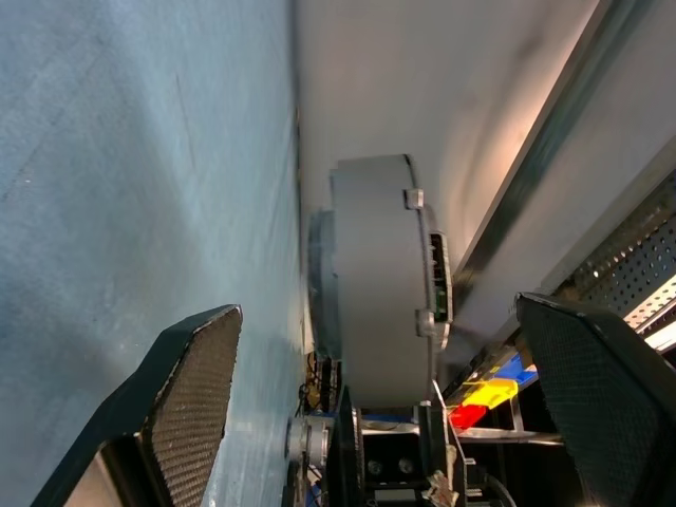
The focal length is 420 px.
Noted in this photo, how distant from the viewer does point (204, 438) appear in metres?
0.08

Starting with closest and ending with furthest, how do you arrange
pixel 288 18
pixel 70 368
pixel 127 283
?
pixel 70 368 → pixel 127 283 → pixel 288 18

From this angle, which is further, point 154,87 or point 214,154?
point 214,154

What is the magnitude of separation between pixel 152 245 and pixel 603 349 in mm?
153

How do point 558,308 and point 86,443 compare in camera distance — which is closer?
point 86,443

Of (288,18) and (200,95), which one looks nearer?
(200,95)

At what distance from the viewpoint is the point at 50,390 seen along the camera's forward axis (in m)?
0.11

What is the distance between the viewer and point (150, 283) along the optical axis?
0.16 metres

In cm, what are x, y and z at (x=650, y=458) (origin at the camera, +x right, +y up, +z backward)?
(4.7, -3.1, -6.2)

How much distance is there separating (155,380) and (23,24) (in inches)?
3.60

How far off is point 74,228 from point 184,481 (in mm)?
81

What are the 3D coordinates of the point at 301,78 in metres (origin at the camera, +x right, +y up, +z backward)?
(-0.052, 0.245, -0.579)

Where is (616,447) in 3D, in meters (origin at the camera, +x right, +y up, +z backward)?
(0.046, -0.032, -0.068)

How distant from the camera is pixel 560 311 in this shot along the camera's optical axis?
0.09 metres

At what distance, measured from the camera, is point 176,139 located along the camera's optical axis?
190 millimetres

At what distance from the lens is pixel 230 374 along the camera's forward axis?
0.10m

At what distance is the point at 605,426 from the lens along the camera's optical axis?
0.07 meters

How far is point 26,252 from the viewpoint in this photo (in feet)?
0.33

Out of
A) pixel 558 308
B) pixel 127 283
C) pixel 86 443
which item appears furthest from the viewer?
pixel 127 283

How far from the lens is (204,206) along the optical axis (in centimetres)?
23.0

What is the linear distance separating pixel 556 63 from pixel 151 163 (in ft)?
1.86

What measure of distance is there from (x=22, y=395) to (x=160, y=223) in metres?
0.09

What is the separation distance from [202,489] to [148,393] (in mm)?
29
